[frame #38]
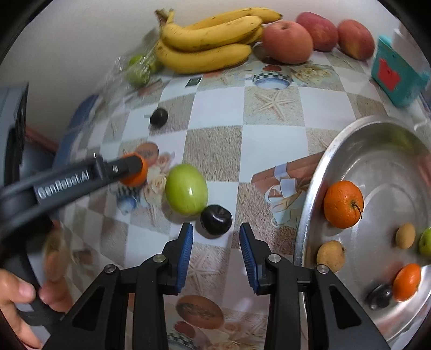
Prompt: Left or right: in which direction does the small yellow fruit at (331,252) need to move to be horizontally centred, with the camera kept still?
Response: left

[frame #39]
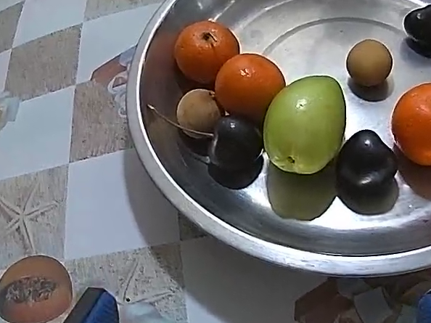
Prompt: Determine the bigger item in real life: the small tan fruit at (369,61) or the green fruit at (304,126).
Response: the green fruit

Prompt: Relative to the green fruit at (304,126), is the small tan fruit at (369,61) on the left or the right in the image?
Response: right

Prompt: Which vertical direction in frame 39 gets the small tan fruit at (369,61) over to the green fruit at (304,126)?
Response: down

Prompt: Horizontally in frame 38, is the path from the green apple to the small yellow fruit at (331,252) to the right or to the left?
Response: right

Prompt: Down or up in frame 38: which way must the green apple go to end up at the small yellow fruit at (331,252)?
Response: down

